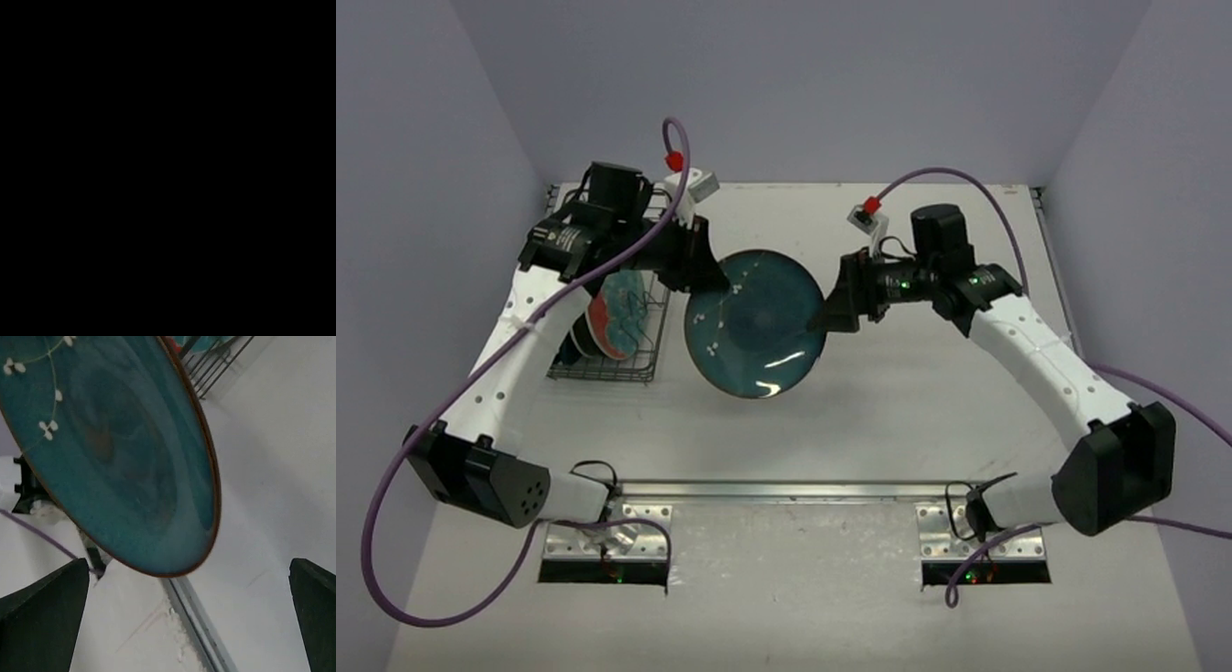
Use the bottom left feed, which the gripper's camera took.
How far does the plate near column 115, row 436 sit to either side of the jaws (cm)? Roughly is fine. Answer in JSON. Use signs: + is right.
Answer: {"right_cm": -5}
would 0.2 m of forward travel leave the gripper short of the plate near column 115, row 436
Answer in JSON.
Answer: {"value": false}
